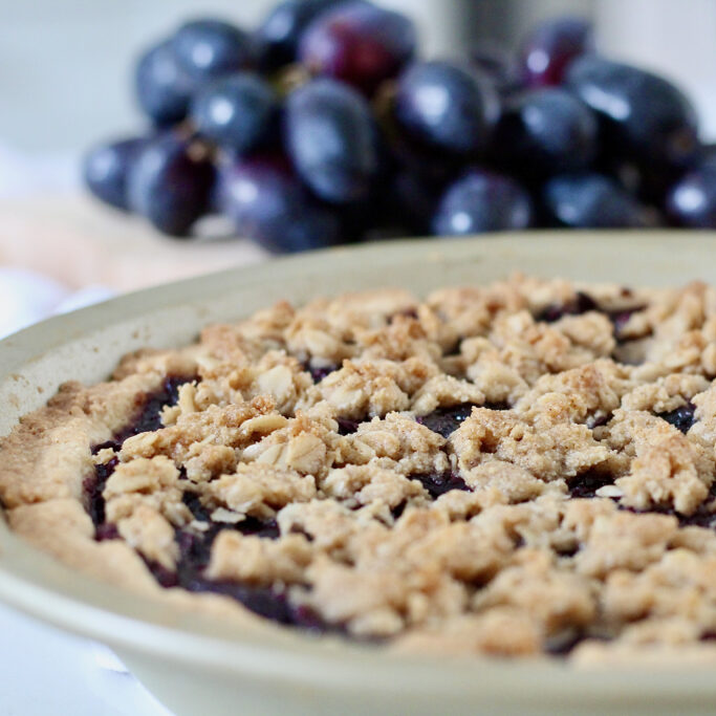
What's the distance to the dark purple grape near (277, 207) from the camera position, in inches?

13.2in

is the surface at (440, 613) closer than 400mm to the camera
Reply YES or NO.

YES

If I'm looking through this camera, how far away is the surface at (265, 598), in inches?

8.1in

